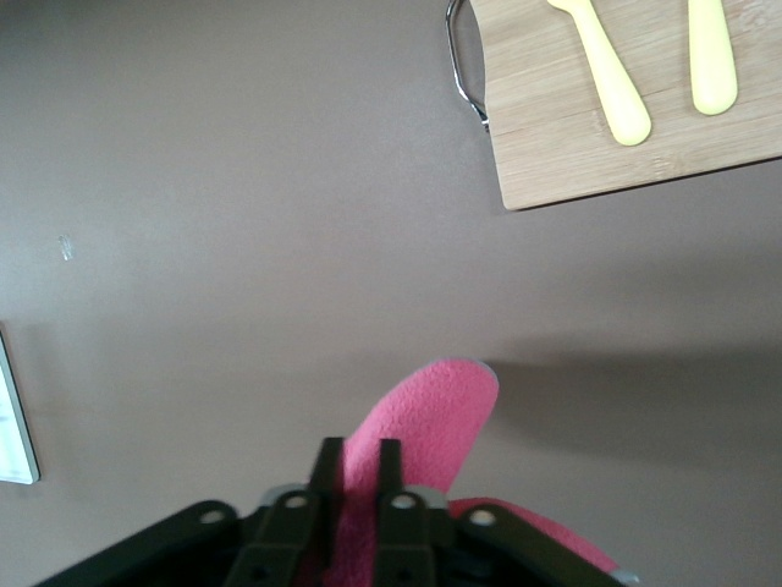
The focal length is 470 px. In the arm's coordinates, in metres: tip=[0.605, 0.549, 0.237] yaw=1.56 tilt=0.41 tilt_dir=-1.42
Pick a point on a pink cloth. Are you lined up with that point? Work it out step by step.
Pink cloth: at (438, 410)
Where the gripper would land: (362, 467)
Error right in the image ≈ 0.018 m
Error up in the image ≈ 0.012 m
Image right, in the arm's axes = (cos(yaw), sin(yaw)) = (cos(1.56), sin(1.56)) = (0.011, 1.000)
Image up, in the arm's axes = (-sin(yaw), cos(yaw)) = (-1.000, 0.011)
Move = error right * image right + error up * image up = 0.018 * (0.011, 1.000) + 0.012 * (-1.000, 0.011) = (-0.012, 0.018) m
Goal = tip + move = (0.605, 0.549) + (-0.012, 0.018) = (0.593, 0.567) m
Length of the move = sqrt((-0.012)^2 + 0.018^2) = 0.022 m
Lined up (within 0.02 m)? 0.022 >= 0.02, so no
